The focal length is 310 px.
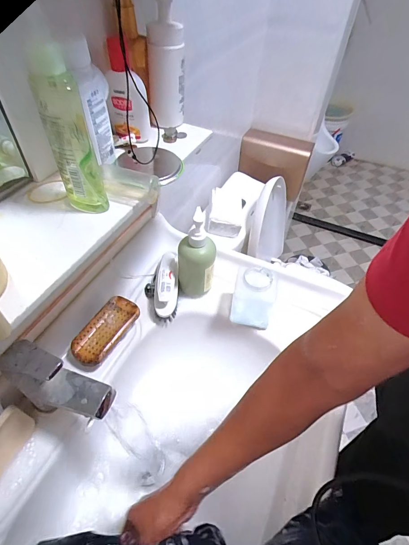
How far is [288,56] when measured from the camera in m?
1.02

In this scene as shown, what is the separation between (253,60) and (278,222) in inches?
20.02

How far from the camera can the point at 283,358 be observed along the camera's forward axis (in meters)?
0.35

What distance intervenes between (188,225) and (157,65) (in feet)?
1.68

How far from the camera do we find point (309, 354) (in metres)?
0.31

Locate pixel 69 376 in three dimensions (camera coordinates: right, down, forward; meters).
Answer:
(-0.173, 0.134, 0.395)

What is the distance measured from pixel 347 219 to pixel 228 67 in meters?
1.72

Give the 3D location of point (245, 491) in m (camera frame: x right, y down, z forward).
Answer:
(0.064, 0.347, 0.488)

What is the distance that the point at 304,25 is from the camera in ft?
3.14

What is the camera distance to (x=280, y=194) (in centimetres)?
100.3

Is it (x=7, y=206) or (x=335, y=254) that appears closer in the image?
(x=7, y=206)

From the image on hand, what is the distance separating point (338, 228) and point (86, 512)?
2083 mm

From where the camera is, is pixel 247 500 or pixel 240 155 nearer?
pixel 247 500

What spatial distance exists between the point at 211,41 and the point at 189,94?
0.12 m

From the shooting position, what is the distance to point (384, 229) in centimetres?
210.1

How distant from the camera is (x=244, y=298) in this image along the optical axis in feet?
1.92

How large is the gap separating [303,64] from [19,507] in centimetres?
133.1

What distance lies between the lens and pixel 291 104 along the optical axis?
1165 millimetres

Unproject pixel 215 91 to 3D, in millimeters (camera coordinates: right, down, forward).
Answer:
(30, -474, 815)

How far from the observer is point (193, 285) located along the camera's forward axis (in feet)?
2.08

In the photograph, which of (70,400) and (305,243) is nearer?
(70,400)

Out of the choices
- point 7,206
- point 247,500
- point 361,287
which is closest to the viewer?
point 361,287

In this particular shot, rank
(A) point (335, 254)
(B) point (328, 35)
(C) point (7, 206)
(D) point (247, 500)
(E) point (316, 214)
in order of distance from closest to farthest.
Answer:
(C) point (7, 206)
(D) point (247, 500)
(B) point (328, 35)
(A) point (335, 254)
(E) point (316, 214)
